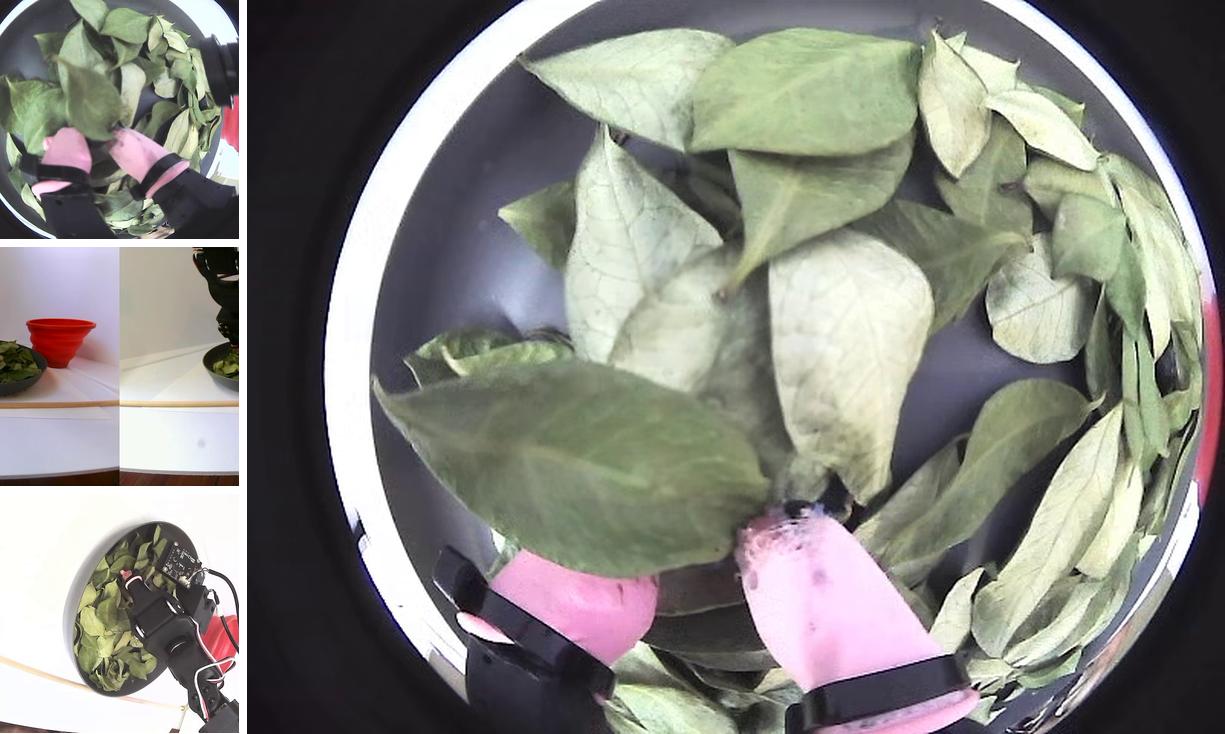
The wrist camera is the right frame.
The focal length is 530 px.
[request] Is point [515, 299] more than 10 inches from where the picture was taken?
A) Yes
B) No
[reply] B
